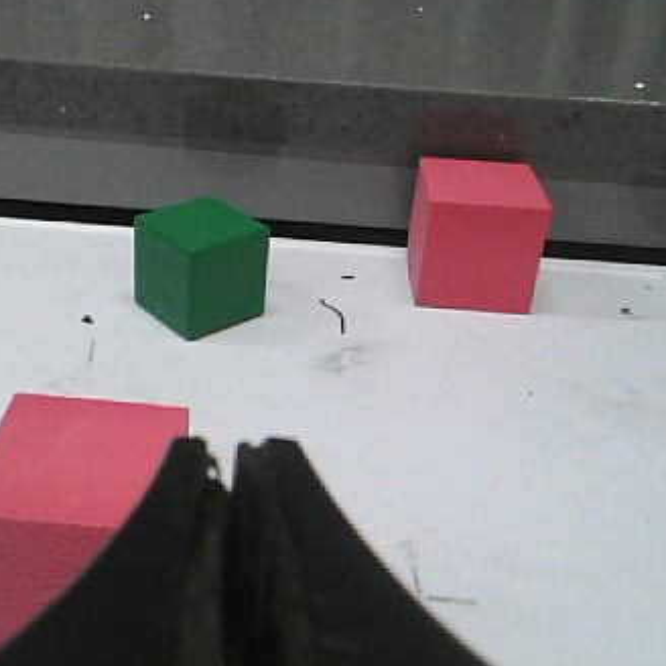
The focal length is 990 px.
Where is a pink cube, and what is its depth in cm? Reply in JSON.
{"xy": [480, 216], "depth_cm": 48.9}
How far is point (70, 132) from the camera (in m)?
0.565
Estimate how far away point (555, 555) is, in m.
0.361
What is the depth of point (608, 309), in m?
0.524
